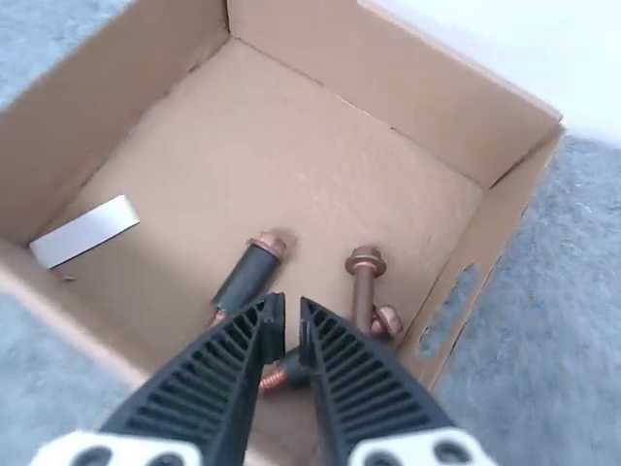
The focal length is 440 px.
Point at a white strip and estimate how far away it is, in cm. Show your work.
Location: (84, 231)
Edge pixels: (76, 217), (93, 249)
Apparent size = √((93 - 76)² + (249 - 217)²) = 36 px
Real size ≈ 1.9 cm
Depth = focal length · real size / apparent size = 440 · 1.9 / 36 = 23.2 cm
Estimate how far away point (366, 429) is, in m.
0.081
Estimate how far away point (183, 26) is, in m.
0.228
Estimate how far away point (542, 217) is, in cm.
25.3
